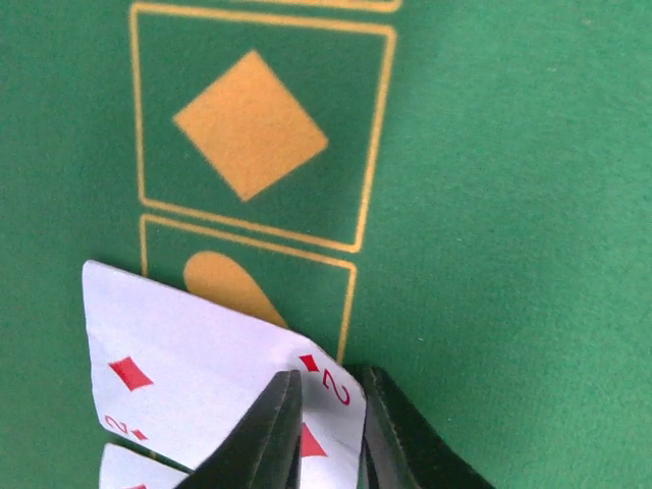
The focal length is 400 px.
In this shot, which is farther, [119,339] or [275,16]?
[119,339]

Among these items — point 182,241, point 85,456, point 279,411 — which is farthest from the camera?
point 85,456

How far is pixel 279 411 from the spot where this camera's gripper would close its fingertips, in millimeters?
27

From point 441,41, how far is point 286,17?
29mm

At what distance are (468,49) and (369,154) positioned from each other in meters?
0.025

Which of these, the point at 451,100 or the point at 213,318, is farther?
the point at 213,318

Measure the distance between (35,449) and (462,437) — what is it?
0.156 meters

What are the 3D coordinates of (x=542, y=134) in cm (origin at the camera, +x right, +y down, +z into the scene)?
(3.7, -2.0, 6.9)

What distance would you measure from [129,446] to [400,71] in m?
0.138

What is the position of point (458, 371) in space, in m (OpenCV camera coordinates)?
(0.028, 0.027, 0.087)

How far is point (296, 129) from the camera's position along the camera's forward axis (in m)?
0.081

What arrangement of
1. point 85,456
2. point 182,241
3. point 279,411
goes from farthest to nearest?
point 85,456
point 182,241
point 279,411

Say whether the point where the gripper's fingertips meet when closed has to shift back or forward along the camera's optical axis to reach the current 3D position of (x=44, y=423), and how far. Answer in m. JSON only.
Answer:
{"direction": "forward", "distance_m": 0.046}

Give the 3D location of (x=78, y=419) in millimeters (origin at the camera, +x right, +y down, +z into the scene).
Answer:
(-86, 58, 134)

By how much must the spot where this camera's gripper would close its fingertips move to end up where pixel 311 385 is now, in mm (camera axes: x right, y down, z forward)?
(-5, -2, 0)

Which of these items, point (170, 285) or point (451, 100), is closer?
point (451, 100)

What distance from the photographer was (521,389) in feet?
0.278

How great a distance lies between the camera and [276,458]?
61mm

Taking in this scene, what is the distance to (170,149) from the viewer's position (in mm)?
90

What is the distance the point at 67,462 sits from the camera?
14.5cm

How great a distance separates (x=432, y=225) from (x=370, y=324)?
0.027m

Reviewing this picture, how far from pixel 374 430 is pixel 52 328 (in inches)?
4.19

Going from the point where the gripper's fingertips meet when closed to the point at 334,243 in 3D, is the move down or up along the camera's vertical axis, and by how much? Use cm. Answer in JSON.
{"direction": "up", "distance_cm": 3.6}

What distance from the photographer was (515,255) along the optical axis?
7.6cm

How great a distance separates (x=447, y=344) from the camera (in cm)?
8.6

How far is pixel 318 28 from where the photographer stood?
0.073 metres

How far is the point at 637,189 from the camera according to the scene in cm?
6.7
